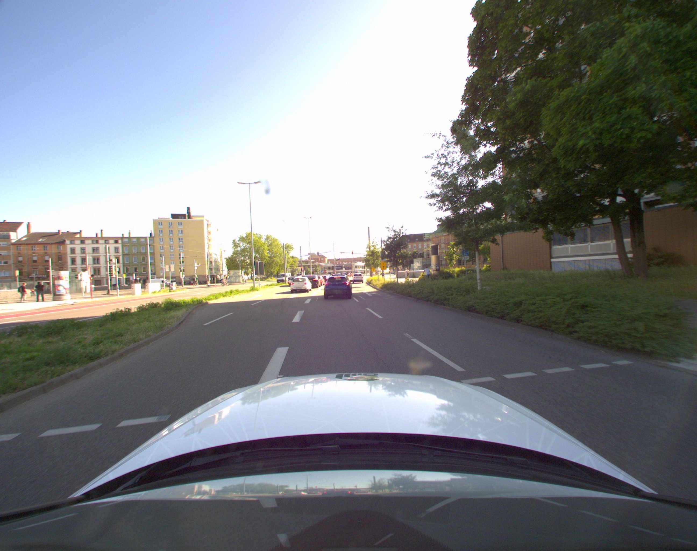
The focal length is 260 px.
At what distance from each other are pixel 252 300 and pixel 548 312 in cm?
1616

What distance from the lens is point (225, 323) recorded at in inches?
343

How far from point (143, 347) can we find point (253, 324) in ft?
9.44

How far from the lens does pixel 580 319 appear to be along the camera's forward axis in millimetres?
5575

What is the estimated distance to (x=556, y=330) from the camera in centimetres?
591

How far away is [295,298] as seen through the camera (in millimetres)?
17624

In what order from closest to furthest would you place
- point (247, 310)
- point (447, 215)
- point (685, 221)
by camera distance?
point (447, 215), point (247, 310), point (685, 221)

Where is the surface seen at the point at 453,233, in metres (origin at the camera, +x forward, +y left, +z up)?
(9.70, -3.73, 1.50)

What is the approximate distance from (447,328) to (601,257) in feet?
76.8

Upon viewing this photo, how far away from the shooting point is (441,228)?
10.3 meters

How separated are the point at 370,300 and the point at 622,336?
1159 centimetres

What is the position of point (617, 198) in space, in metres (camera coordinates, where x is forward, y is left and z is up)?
(13.55, -13.71, 3.86)

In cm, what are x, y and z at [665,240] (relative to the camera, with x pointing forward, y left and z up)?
(1832, -2191, 230)

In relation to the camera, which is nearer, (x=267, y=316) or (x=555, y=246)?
(x=267, y=316)

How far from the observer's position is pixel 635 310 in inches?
187

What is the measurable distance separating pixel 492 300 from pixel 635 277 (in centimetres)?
1013

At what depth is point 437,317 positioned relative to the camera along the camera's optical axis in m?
8.87

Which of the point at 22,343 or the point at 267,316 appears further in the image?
the point at 267,316

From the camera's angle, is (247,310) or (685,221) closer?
(247,310)

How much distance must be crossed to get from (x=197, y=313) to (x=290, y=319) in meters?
5.12

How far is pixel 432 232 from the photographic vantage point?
227 ft

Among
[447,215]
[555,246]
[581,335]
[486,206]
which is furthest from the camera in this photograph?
[555,246]

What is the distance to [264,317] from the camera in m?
9.72
